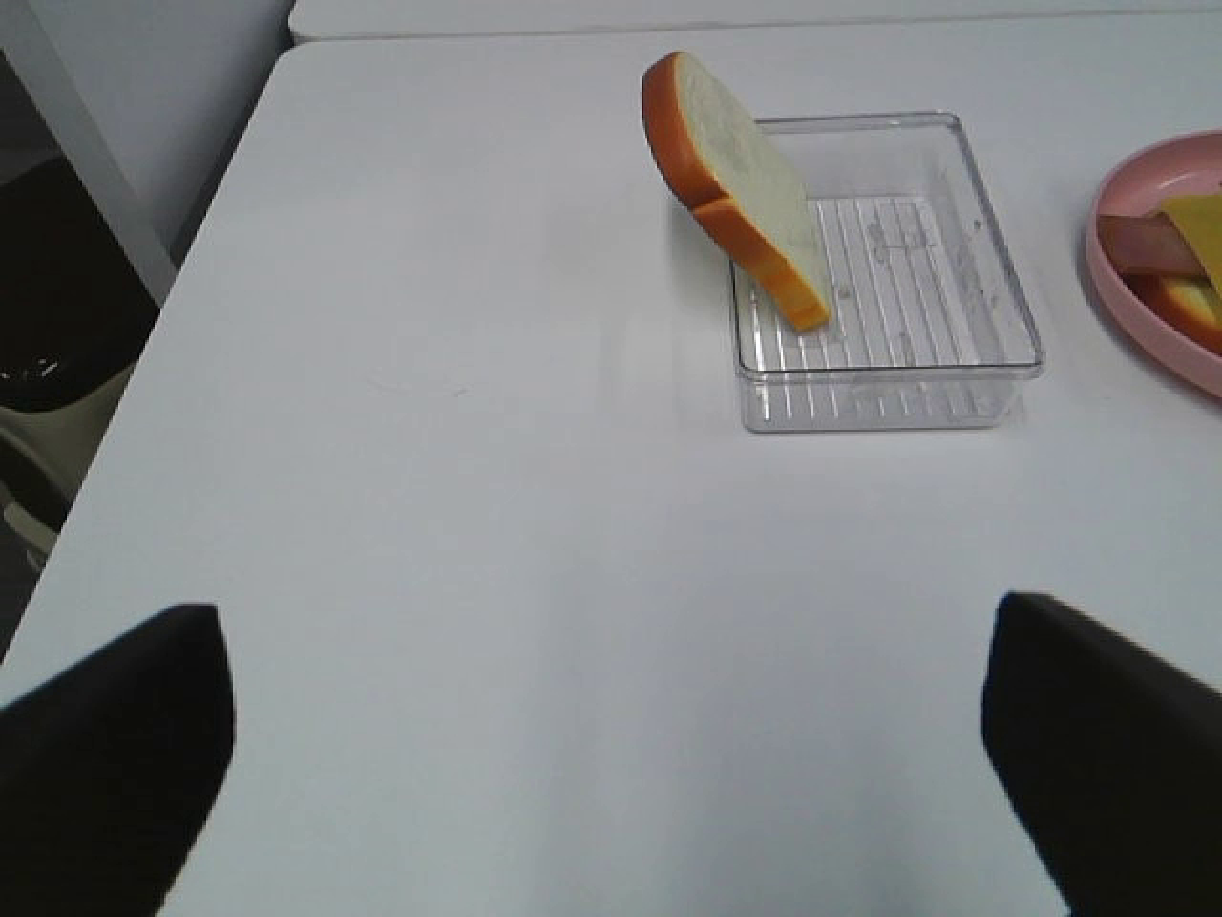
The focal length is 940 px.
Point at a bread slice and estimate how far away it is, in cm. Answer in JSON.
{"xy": [745, 191], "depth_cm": 44.8}
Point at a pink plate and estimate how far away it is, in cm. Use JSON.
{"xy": [1180, 163], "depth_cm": 53.5}
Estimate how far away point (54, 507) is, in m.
1.026
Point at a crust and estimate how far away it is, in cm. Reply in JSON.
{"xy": [690, 176], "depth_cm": 42.0}
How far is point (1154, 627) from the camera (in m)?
0.382
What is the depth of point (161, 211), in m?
0.591
